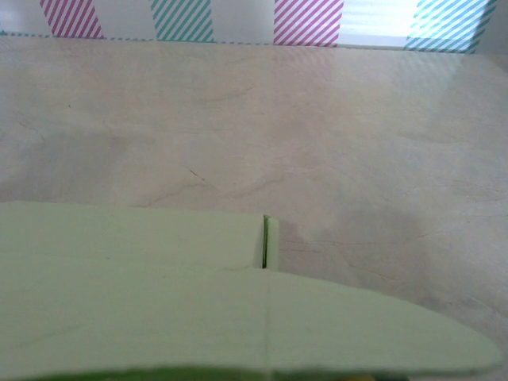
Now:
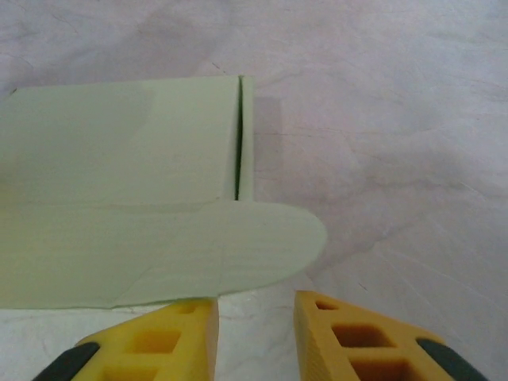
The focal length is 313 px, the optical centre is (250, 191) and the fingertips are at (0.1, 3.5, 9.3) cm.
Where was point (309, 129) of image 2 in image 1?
[300, 243]
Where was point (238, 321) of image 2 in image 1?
out of view
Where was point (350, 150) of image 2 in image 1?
[347, 265]
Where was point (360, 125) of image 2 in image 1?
[353, 235]
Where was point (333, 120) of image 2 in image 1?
[324, 230]
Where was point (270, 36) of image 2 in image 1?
[247, 140]
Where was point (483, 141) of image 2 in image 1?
[480, 247]
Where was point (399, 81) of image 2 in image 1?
[382, 183]
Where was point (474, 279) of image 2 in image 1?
out of view
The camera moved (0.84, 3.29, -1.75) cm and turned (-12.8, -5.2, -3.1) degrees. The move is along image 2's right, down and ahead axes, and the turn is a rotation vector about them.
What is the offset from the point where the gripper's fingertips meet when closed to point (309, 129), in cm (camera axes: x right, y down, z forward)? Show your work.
In image 1: (300, 243)
Lens distortion: small
With the camera's turn undone = (300, 243) rotated by (12.8, 5.2, 3.1) degrees = (328, 176)
Disparity in y = 176 - 129 = 47 px
Pixels from centre = 176 - 191 = -15 px
Depth = (focal length × move down - pixels from centre × move ahead) / disparity = (313 × 3.29 - (-15) × (-1.75)) / 47 = (1029.77 - 26.25) / 47 = 1003.52 / 47 = 21.4 cm
Right of the camera = (x - centre x) × depth / focal length = (309 - 250) × 21.4 / 313 = 4.0 cm
Down from the camera = (y - centre y) × depth / focal length = (129 - 191) × 21.4 / 313 = -4.2 cm
Offset = (right, down, depth) - fingertips = (4.0, -4.2, 21.4) - (0.1, 3.5, 9.3) = (3.9, -7.7, 12.1) cm
Between the fingers? no
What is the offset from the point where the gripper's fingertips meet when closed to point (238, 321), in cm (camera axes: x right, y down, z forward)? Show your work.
In image 1: out of view, so can't triangulate
Estimated depth ≈ 15.2 cm
Right of the camera = (x - centre x) × depth / focal length = (238 - 250) × 15.2 / 313 = -0.6 cm
Down from the camera = (y - centre y) × depth / focal length = (321 - 191) × 15.2 / 313 = 6.3 cm
Offset = (right, down, depth) - fingertips = (-0.6, 6.3, 15.2) - (0.1, 3.5, 9.3) = (-0.7, 2.8, 5.9) cm
Between the fingers? no
